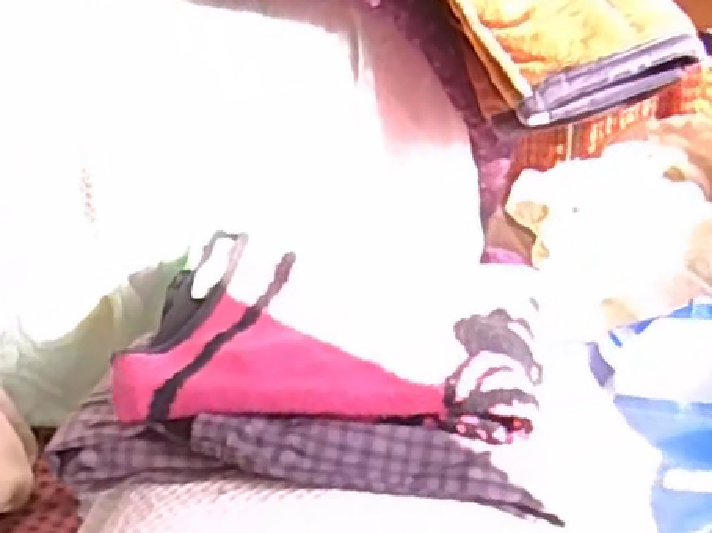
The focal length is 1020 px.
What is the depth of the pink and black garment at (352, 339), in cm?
65.6
